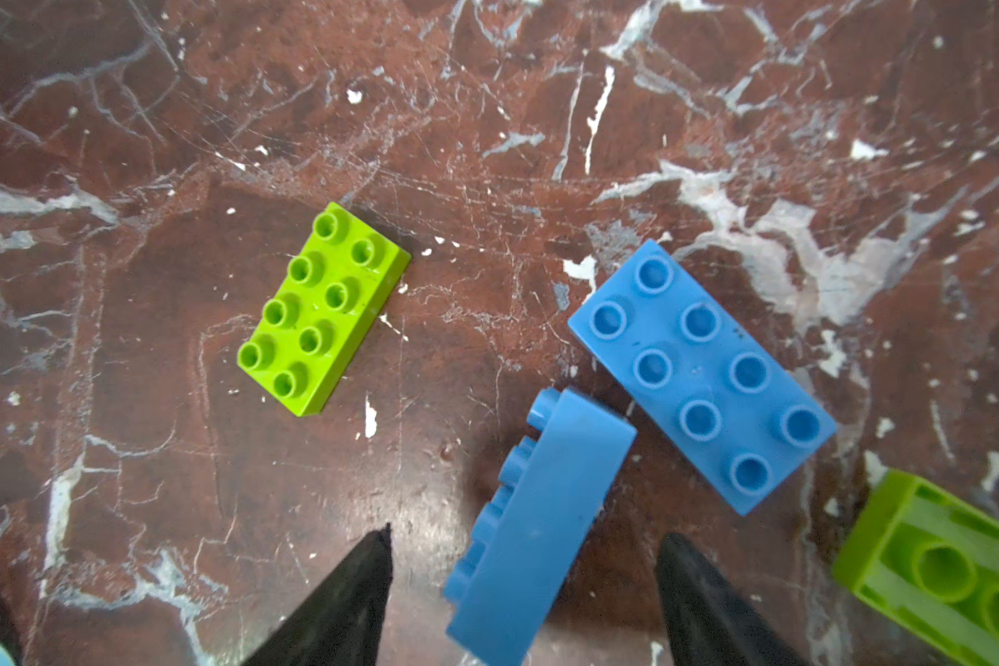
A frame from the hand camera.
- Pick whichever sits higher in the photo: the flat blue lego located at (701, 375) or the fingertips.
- The flat blue lego located at (701, 375).
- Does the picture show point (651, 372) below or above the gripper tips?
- Above.
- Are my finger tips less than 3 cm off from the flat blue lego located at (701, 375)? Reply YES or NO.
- NO.
